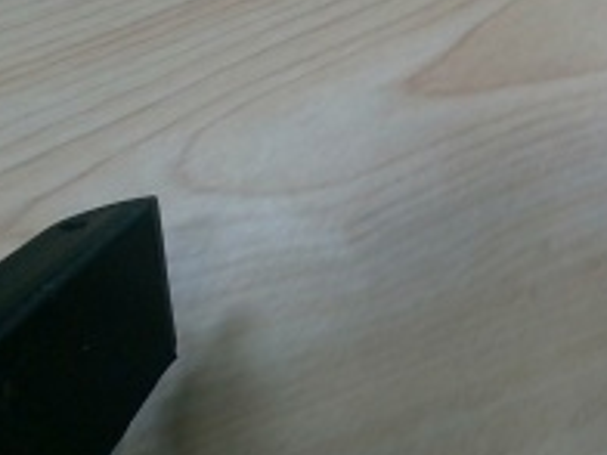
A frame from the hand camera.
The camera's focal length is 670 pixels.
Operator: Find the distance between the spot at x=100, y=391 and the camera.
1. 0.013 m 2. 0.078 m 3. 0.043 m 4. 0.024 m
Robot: 2
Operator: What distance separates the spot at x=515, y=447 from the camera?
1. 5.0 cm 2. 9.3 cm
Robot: 2
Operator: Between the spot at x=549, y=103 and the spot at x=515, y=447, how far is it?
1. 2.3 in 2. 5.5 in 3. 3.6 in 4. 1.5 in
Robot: 1
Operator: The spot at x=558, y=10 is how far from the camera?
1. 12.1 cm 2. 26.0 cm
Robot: 1
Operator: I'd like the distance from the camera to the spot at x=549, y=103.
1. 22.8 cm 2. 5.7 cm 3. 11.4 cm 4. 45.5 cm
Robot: 3
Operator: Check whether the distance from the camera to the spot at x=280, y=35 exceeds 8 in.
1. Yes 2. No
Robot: 2
